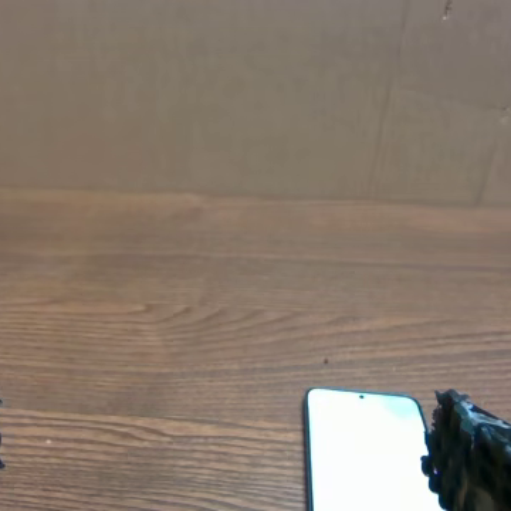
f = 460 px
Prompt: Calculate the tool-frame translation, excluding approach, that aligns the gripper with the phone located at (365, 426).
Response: right 9.3 cm / down 15.4 cm

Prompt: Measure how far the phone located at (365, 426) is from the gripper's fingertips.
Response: 23.1 cm

